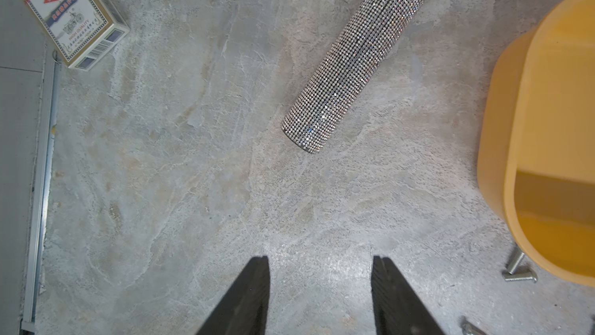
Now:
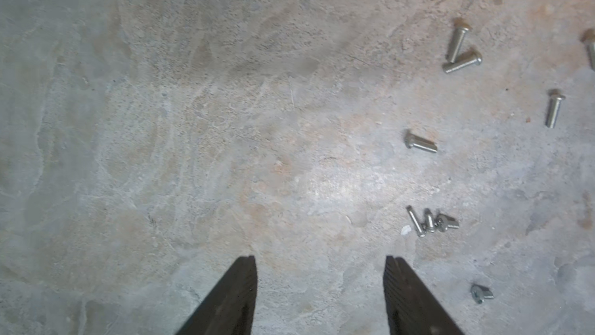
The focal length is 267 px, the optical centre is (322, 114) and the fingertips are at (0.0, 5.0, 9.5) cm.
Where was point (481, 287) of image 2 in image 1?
out of view
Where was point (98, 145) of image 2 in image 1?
[199, 261]
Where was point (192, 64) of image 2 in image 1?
[295, 219]
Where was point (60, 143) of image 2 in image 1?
[169, 252]
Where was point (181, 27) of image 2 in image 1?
[294, 190]
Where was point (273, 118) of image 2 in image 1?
[351, 277]
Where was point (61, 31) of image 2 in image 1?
[201, 170]
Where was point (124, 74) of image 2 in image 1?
[239, 212]
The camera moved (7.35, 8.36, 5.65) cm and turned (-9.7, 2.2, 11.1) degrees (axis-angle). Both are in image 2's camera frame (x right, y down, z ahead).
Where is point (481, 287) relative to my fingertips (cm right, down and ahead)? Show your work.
Match in image 1: out of view, so can't triangulate
Depth by eye ~ 21.9 cm
Right of the camera ~ 13.2 cm
Down from the camera ~ 13.3 cm
From the fingertips = (right, down, depth) - fingertips = (13.2, 13.3, 21.9) - (0.0, 5.0, 9.5) = (13.2, 8.3, 12.4) cm
Is that point where the fingertips would close? no
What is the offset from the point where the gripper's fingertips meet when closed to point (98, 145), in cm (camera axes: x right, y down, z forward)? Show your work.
Match in image 1: (199, 261)
Lens distortion: small
With the camera's turn undone = (199, 261) rotated by (9.7, -2.2, -11.1) degrees = (222, 228)
Parallax in x = 222 - 98 = 124 px
Pixels from centre = 222 - 322 = -100 px
Depth = (focal length * move right - pixels from centre * move ahead) / parallax = (267 * 7.35 - (-100) * 5.65) / 124 = (1962.45 - (-565)) / 124 = 2527.45 / 124 = 20.4 cm
Right of the camera ~ -17.1 cm
Down from the camera ~ 2.2 cm
From the fingertips = (right, down, depth) - fingertips = (-17.1, 2.2, 20.4) - (0.0, 5.0, 9.5) = (-17.1, -2.8, 10.9) cm
Is that point where the fingertips would close? no
